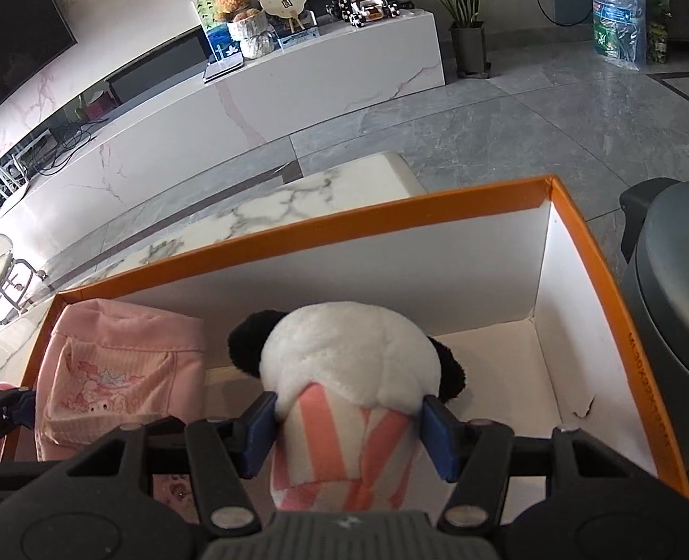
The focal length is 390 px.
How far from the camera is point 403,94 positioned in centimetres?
136.9

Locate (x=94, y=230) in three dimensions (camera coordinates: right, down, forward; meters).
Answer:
(-1.030, -0.219, 1.407)

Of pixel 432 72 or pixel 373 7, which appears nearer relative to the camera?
pixel 373 7

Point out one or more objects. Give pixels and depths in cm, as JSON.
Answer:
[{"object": "white panda plush", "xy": [352, 359], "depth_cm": 12.5}, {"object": "pouch", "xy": [118, 359], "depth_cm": 17.1}]

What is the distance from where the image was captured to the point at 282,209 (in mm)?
391

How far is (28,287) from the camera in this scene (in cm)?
126.5

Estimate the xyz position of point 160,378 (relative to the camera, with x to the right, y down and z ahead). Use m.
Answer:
(-0.086, 0.044, 0.168)

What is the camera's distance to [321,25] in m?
1.28

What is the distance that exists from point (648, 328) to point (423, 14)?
132.2 cm

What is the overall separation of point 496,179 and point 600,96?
712mm

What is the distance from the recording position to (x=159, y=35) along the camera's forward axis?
1.18 m

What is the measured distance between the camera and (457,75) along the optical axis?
1.40 m

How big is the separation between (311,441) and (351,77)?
54.99 inches

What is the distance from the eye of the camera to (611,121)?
1.03 meters

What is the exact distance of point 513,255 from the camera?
0.646 feet

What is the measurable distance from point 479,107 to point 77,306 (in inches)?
52.94

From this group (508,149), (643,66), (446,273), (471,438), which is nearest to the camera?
(471,438)

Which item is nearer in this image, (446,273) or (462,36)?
(446,273)
